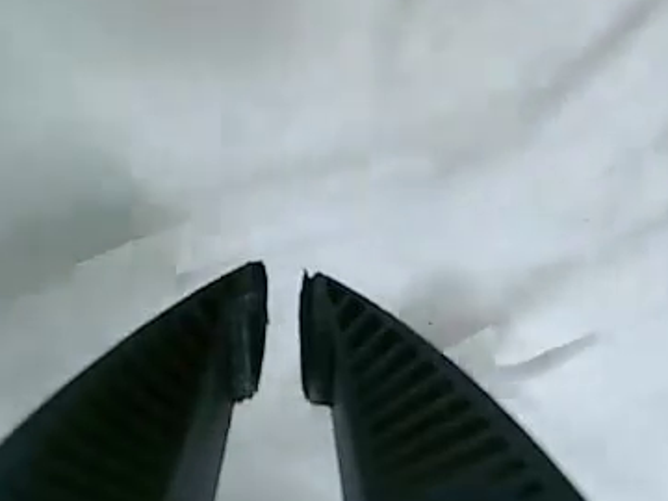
Operator: Work out how far point [442, 457] is from point [474, 6].
(A) 3 inches (B) 2 inches
Robot: (A) 3 inches
Operator: Depth to point [474, 6], please.
(A) 4 inches (B) 6 inches
Robot: (B) 6 inches
Operator: Looking at this photo, what's the depth of point [342, 23]?
(A) 9 inches (B) 6 inches
Robot: (B) 6 inches
Operator: I want to know how far point [442, 457] is from the camera.
(A) 6 inches (B) 4 inches (C) 8 inches
Robot: (B) 4 inches
Operator: Distance of point [533, 323] relative to point [123, 203]?
(A) 3 inches (B) 7 inches
Robot: (A) 3 inches
Operator: Calculate the distance from point [394, 208] to point [559, 357].
(A) 2 inches (B) 3 inches
Robot: (A) 2 inches
Operator: From the camera, how far is point [394, 208]?
(A) 14 inches (B) 6 inches
Robot: (B) 6 inches
